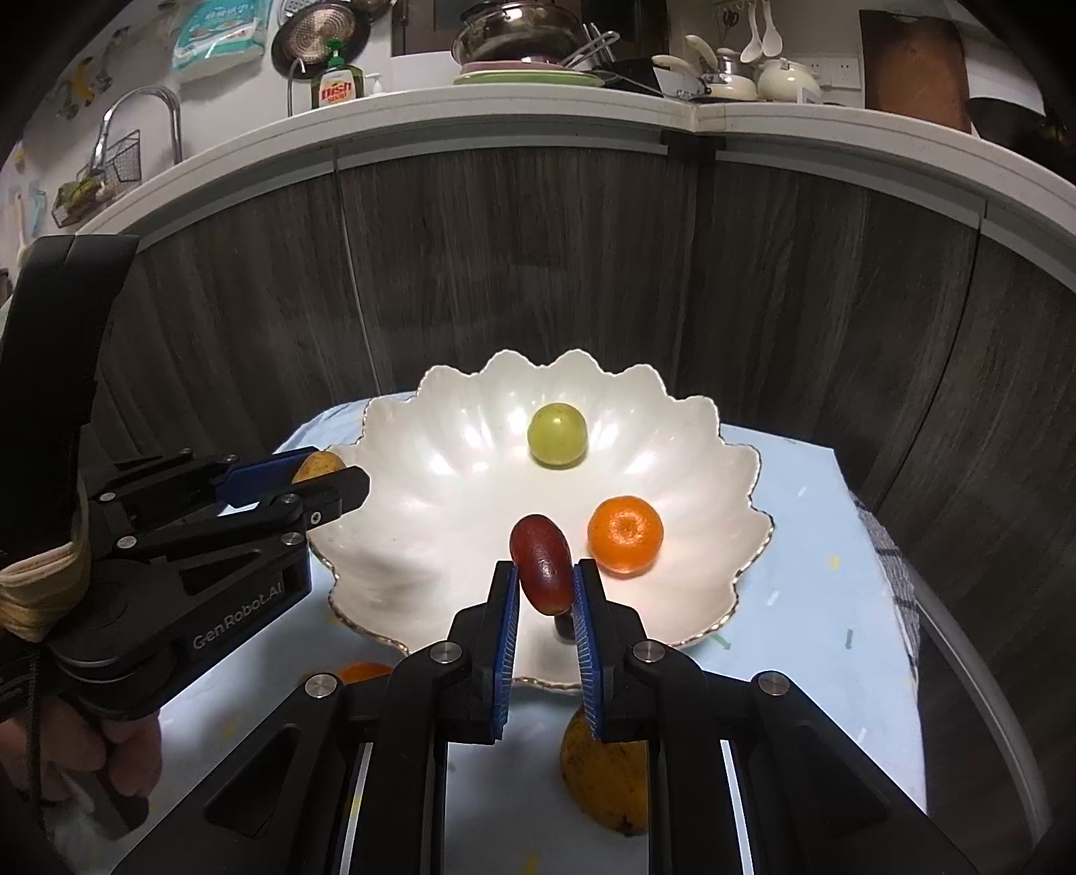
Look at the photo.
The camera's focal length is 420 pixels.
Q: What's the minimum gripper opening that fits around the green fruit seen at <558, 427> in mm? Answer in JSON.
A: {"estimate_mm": 46}
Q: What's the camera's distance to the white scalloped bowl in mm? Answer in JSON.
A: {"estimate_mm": 327}
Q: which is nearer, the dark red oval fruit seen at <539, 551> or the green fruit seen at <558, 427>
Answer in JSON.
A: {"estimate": "dark red oval fruit"}
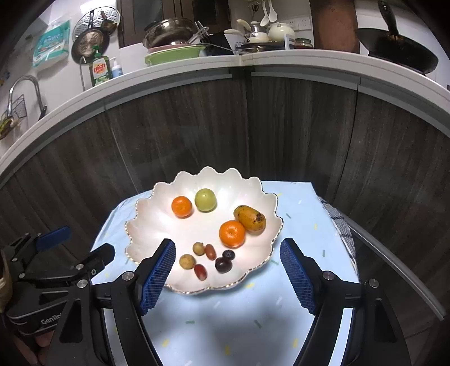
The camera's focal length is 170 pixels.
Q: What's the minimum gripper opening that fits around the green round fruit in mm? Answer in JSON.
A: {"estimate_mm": 46}
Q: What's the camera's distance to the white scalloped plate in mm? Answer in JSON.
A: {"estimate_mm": 341}
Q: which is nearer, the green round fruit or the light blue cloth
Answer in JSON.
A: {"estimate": "light blue cloth"}
